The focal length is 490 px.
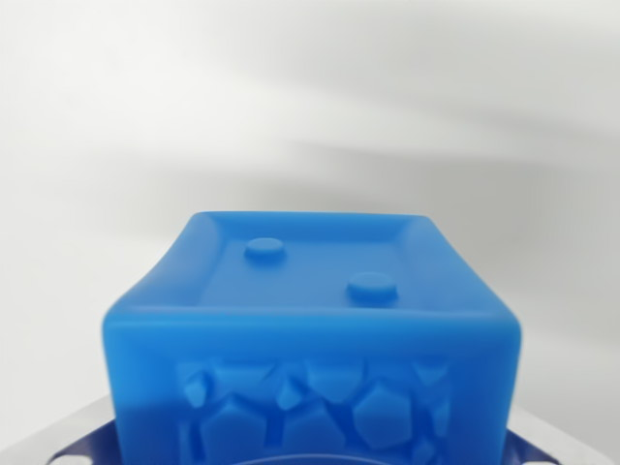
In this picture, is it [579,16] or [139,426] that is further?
[579,16]

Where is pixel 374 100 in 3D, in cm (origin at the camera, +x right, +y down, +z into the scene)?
(2.6, -6.1, 22.2)

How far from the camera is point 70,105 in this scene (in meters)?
0.223

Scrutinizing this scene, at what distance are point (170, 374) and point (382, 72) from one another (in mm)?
182

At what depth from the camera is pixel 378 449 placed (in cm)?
7.4

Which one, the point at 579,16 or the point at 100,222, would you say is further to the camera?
the point at 100,222

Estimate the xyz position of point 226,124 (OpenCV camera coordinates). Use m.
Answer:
(-0.042, -0.050, 0.225)

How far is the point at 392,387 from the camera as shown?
2.80 inches

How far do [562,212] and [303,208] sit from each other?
0.407 feet

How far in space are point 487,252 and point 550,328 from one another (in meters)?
0.055

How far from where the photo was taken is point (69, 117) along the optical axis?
22.5 cm

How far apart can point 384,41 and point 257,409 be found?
0.185 meters

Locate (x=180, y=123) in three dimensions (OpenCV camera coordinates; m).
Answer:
(-0.063, -0.051, 0.225)

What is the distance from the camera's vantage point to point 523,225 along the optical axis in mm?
239

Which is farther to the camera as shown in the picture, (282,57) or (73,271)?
(73,271)

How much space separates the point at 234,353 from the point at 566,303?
9.00 inches

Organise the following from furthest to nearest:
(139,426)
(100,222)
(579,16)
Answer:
(100,222) → (579,16) → (139,426)

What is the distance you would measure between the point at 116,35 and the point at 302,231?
0.539ft

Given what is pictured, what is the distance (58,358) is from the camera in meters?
0.260

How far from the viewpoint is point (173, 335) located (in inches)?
2.67

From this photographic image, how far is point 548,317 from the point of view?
9.94 inches

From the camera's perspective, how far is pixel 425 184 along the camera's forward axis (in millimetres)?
233

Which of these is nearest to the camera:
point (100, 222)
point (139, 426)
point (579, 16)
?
point (139, 426)
